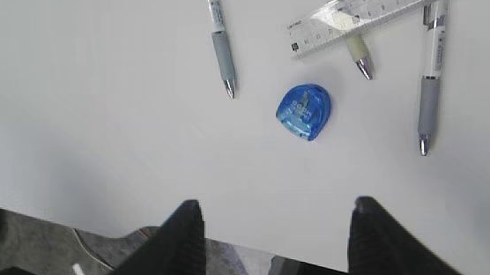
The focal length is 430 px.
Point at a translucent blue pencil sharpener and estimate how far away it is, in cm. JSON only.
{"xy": [304, 109], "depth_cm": 32.9}
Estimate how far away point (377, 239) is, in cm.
9.3
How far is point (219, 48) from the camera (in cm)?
35.9
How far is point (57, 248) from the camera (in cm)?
168.1
